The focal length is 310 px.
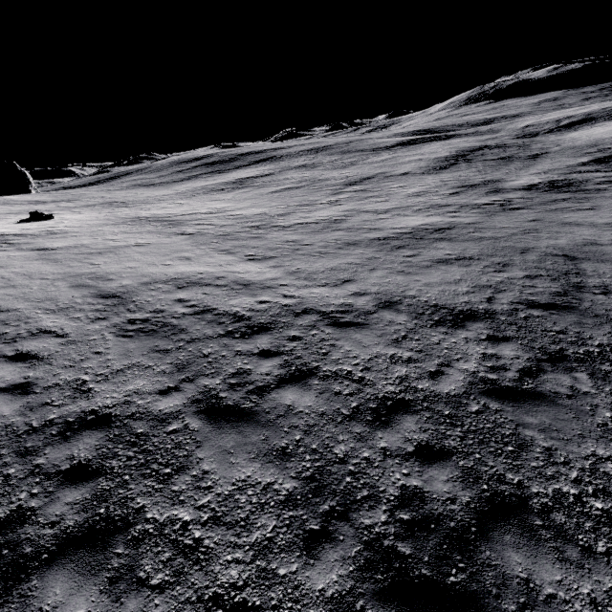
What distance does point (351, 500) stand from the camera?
4.72 m

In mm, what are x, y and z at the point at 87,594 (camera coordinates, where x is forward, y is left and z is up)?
(3785, 2703, -3566)

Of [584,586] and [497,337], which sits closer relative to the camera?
[584,586]

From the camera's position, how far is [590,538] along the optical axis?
165 inches

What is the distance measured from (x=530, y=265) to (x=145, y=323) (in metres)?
13.0

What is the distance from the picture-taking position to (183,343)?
8039mm

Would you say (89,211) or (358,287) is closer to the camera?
(358,287)

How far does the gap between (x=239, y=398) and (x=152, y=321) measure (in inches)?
166

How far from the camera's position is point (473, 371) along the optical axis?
6867mm

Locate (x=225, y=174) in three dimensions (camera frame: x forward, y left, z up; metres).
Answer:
(57.00, 15.05, 24.49)

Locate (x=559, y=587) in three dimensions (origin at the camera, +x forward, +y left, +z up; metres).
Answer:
(3.81, -3.16, -3.51)

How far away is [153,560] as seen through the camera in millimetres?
4078

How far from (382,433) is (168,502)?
12.1 feet

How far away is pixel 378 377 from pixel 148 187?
198ft

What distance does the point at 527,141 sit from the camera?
3762 cm

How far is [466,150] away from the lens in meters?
36.7

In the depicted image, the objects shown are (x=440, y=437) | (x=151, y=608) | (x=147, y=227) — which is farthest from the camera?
(x=147, y=227)

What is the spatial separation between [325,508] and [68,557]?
3540 mm

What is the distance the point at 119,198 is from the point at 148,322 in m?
45.2

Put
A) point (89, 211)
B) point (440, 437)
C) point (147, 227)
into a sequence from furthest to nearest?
1. point (89, 211)
2. point (147, 227)
3. point (440, 437)

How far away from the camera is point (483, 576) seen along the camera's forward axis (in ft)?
12.9

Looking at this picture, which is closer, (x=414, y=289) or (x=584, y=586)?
(x=584, y=586)

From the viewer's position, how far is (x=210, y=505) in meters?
4.68
